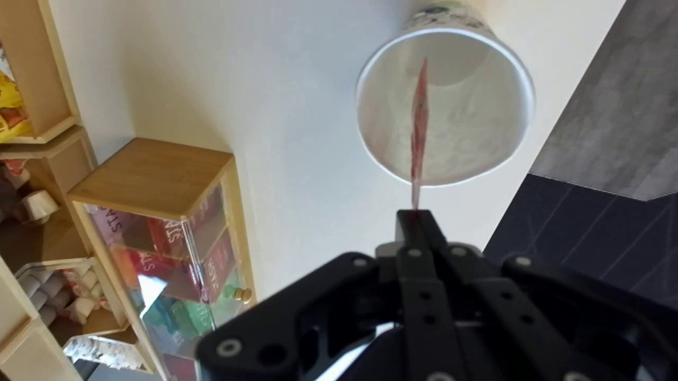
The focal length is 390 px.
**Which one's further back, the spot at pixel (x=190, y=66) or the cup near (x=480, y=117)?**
spot at pixel (x=190, y=66)

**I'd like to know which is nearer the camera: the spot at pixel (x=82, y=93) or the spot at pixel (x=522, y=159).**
spot at pixel (x=522, y=159)

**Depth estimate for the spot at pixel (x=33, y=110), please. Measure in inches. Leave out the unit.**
13.3

